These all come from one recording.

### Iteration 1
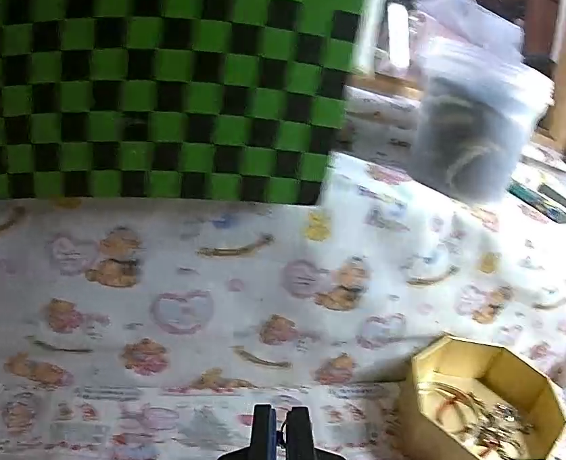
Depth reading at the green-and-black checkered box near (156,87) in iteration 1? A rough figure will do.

Looks like 6 in.

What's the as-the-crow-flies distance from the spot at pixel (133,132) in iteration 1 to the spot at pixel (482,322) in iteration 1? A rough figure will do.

~11 in


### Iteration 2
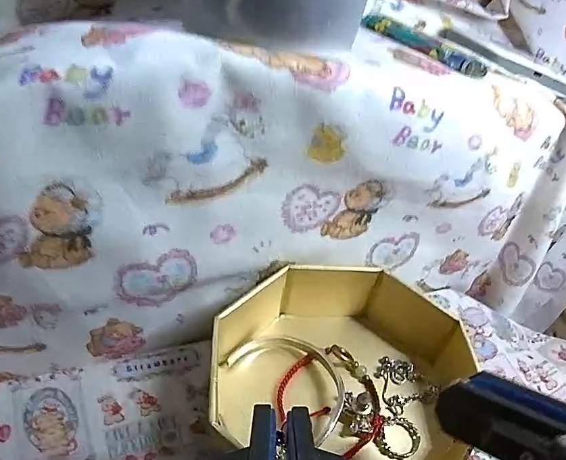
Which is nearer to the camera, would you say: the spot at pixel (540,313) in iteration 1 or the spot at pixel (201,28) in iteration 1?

The closer one is the spot at pixel (201,28) in iteration 1.

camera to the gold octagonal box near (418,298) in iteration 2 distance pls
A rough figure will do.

It's about 8 in away.


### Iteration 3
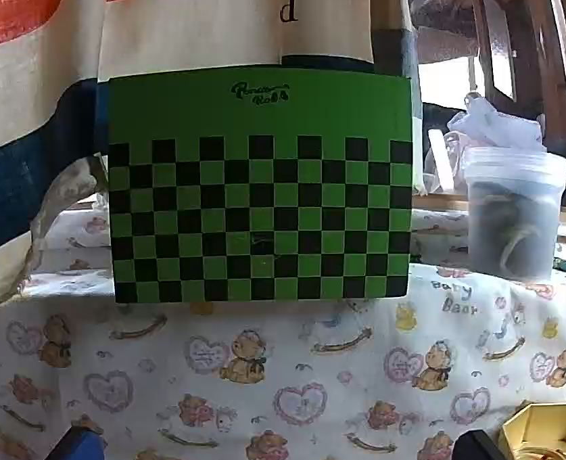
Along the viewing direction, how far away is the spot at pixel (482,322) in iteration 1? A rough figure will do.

Close to 12 in.

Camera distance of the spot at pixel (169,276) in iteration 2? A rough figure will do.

7 in from the camera.

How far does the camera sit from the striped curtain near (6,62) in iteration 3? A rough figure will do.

Depth: 9 in.

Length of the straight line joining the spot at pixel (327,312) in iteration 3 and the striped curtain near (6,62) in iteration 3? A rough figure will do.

It comes to 11 in.

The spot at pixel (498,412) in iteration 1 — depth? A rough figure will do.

Roughly 11 in.

